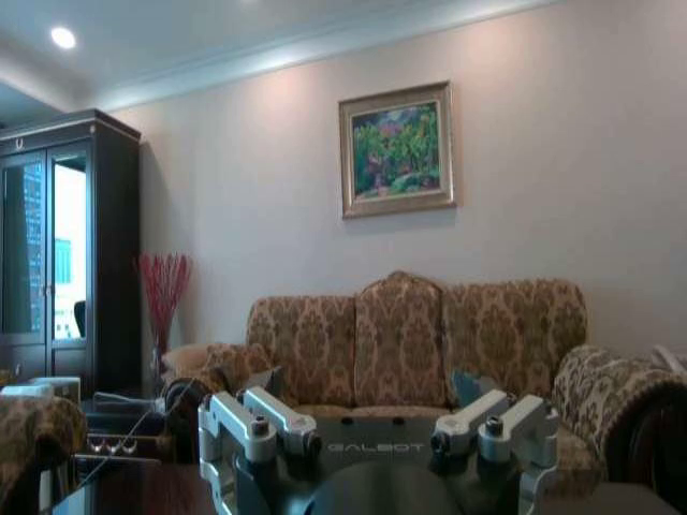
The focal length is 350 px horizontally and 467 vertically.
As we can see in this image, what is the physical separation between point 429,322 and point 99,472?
185.4 centimetres

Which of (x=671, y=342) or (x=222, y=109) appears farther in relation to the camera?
(x=222, y=109)

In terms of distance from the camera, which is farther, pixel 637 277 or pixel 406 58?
pixel 406 58

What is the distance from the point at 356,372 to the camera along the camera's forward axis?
6.819ft

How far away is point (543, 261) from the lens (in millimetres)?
2161

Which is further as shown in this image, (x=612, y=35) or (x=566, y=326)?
(x=612, y=35)

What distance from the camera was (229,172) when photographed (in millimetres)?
2776

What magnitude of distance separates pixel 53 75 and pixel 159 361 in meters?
2.143

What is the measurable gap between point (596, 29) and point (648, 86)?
1.309ft

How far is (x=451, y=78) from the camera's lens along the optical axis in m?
2.367

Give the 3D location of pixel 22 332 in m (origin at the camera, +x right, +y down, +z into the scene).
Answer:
(-2.509, 0.400, 2.699)

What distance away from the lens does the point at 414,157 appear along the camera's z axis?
7.853ft

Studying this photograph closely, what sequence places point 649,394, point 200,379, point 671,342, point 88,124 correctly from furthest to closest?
point 88,124, point 671,342, point 200,379, point 649,394

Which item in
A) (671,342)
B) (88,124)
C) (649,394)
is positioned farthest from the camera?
(88,124)

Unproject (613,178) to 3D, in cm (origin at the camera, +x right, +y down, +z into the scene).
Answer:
(162.3, -38.5, 208.5)

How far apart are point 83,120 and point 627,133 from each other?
3.698m

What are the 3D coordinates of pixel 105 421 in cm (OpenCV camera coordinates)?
(-134.2, 66.3, 194.4)

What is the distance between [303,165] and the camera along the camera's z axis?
260.9 centimetres

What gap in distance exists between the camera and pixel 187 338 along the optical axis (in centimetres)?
277.3

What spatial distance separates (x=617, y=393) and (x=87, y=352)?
3130mm

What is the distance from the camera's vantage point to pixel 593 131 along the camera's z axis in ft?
6.963

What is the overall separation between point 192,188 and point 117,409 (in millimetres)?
1379

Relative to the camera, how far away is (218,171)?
110.41 inches
